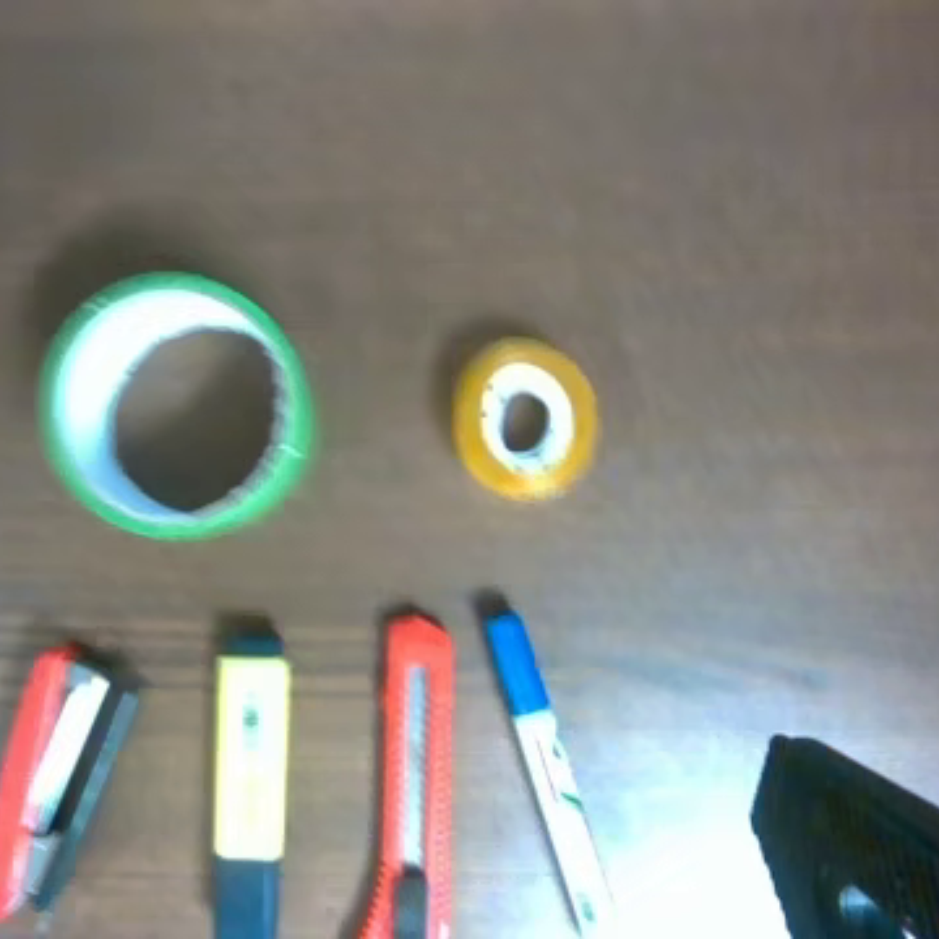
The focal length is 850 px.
[request] Which way does the yellow highlighter near 254,676 travel if it's shoved outward, away from the photo's middle, left or right? Return JSON.
[reply] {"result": "left"}
[request] True or false: from the camera, it is false that the yellow tape roll near 520,366 is right of the green-rimmed tape roll near 155,309? Return JSON.
[reply] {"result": "false"}
[request] Reading the scene right to left like a line of text, which comes first, the yellow highlighter near 254,676 or the yellow tape roll near 520,366? Return JSON.
[reply] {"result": "the yellow tape roll"}
[request] Would the yellow tape roll near 520,366 have a smaller row number than the yellow highlighter near 254,676 in an image array where row 0 is the top? Return JSON.
[reply] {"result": "yes"}
[request] Measuring sideways from the green-rimmed tape roll near 155,309, which edge of the frame, left or right, could a ruler reach only in the longest distance? Return JSON.
[reply] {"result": "right"}
